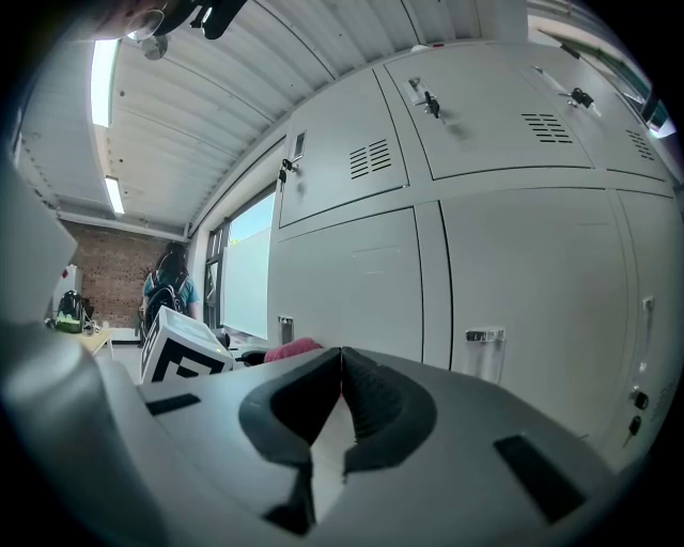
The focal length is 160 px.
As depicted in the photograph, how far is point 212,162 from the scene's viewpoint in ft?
4.819

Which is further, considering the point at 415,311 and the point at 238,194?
the point at 238,194

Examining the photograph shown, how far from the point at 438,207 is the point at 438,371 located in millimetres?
173

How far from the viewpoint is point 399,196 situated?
7.70 inches

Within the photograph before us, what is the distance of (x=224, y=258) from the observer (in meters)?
2.317

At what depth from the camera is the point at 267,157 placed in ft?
4.302

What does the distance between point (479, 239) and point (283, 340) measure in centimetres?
33.5

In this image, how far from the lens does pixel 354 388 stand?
0.292ft

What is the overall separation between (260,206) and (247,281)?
967 mm

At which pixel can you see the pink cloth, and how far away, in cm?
[291, 348], 20.4 cm

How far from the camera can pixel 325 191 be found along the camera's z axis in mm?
266

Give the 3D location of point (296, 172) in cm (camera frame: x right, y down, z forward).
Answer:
(-10.3, -22.1, 32.1)

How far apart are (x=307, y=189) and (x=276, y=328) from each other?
279 mm

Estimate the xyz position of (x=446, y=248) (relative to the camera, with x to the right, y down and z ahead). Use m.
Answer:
(0.115, -0.025, 0.160)

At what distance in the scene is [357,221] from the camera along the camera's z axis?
224 mm

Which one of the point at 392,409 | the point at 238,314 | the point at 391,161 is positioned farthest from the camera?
the point at 238,314

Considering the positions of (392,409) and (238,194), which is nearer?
(392,409)

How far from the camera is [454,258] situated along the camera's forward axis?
0.155 m
